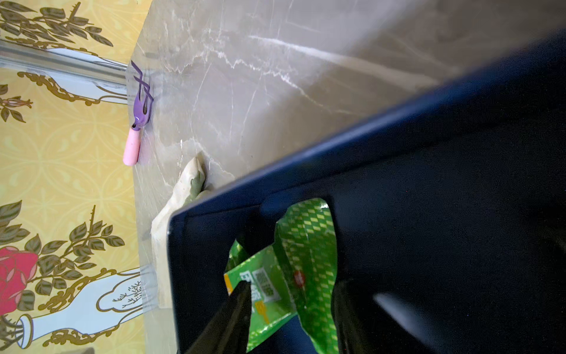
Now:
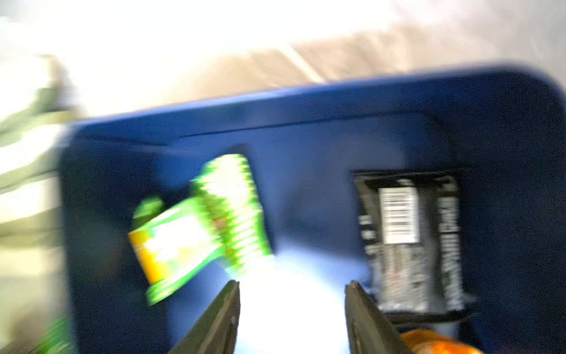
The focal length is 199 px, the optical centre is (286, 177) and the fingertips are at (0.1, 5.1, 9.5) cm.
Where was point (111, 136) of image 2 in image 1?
[216, 208]
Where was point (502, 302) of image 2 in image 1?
out of view
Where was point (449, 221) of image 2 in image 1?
out of view
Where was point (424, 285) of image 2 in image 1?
out of view
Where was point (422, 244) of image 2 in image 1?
out of view
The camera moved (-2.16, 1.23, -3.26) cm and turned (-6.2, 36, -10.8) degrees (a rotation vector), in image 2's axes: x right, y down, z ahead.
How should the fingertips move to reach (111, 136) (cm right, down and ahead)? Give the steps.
Same point in image 1: (216, 208)
Lens distortion: small
Without the rotation = (216, 208) rotated by (6.2, -36, 10.8) degrees = (-6, 159)
Disparity in x = -6 - 111 = -117 px
Pixels from centre = -6 - 286 = -292 px
Depth = (focal length * move right - pixels from centre * move ahead) / disparity = (199 * (-2.16) - (-292) * (-3.26)) / (-117) = (-429.84 - 951.92) / (-117) = -1381.76 / (-117) = 11.8 cm
Right of the camera = (x - centre x) * depth / focal length = (111 - 286) * 11.8 / 199 = -10.4 cm
Down from the camera = (y - centre y) * depth / focal length = (136 - 177) * 11.8 / 199 = -2.4 cm
Offset = (right, down, depth) - fingertips = (-10.4, -2.4, 11.8) - (0.1, 5.1, 9.5) = (-10.5, -7.5, 2.3) cm
Is that point where the fingertips would close? no
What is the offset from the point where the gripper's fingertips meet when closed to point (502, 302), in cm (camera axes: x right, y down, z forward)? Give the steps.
Same point in image 1: out of view, so can't triangulate
Estimated depth ≈ 9.1 cm
Right of the camera ≈ 10.0 cm
Down from the camera ≈ 5.3 cm
Offset = (right, down, depth) - fingertips = (10.0, 5.3, 9.1) - (0.1, 5.1, 9.5) = (9.9, 0.2, -0.4) cm
Is that point where the fingertips would close? no
